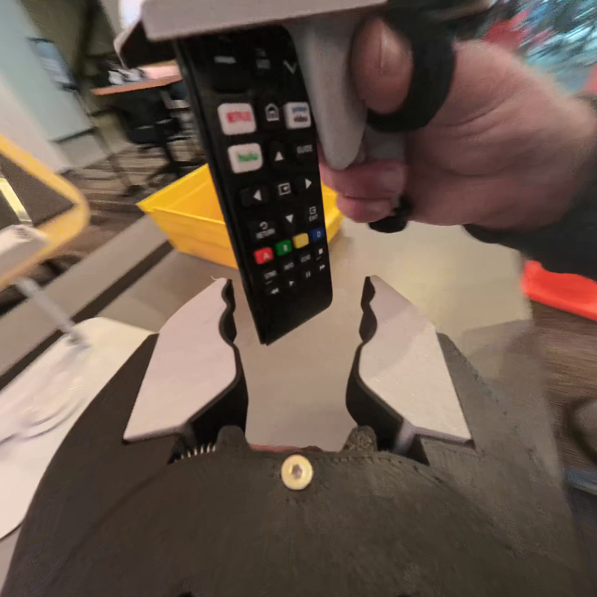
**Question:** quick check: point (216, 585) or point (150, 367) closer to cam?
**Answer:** Point (216, 585)

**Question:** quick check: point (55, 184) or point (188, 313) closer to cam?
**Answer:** Point (188, 313)

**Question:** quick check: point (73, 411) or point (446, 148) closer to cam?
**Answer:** Point (446, 148)

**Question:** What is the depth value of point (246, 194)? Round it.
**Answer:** About 0.08 m

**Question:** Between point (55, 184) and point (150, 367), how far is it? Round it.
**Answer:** About 0.31 m

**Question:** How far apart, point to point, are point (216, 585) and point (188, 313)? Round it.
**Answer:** About 0.08 m

